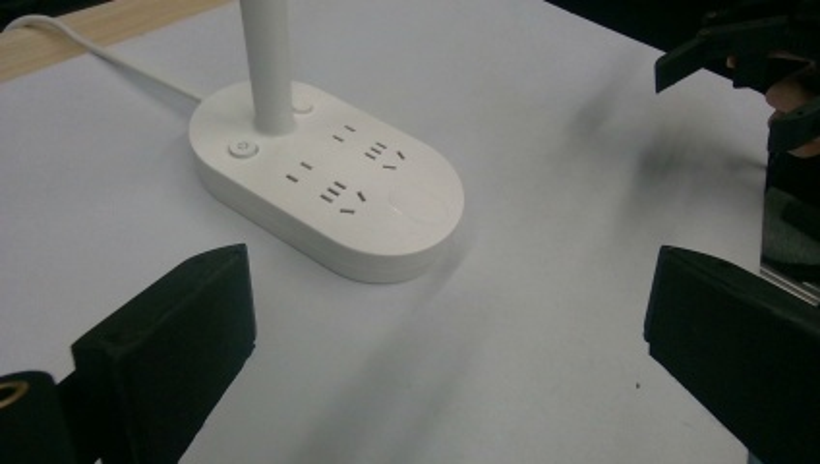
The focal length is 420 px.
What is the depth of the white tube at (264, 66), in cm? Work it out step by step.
Physical size ≈ 2.0 cm
Opposite edges: (250, 68), (289, 65)
Size in pixels = √((289 − 250)² + (68 − 65)²) = 39 px
Depth = focal length × physical size / size in pixels = 420 × 2.0 / 39 = 21.5 cm
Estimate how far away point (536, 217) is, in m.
0.295
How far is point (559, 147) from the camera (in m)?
0.348
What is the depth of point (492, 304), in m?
0.247
